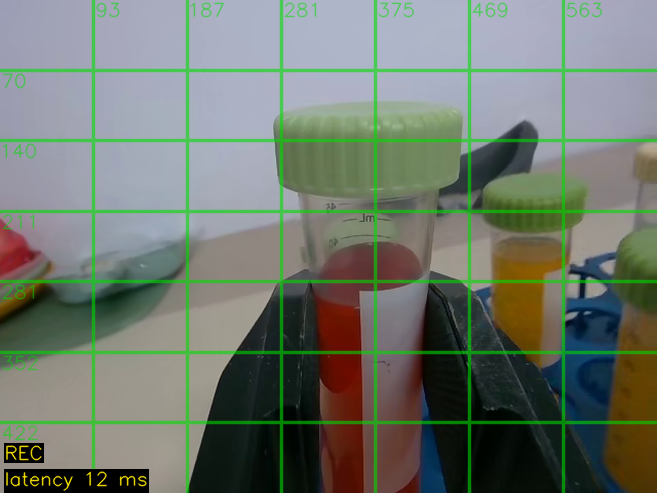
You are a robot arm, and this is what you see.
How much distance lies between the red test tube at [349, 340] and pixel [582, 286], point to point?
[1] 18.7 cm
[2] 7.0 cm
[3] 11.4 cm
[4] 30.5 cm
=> 1
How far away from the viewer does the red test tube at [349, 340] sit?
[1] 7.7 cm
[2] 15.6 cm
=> 1
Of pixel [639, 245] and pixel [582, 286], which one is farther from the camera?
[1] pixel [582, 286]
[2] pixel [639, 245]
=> 1
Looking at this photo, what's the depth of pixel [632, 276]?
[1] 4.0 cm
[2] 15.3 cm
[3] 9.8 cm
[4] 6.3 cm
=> 3
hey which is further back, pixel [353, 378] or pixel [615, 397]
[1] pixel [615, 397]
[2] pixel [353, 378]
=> 1
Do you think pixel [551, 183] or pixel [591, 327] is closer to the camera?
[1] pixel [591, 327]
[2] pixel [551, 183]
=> 2
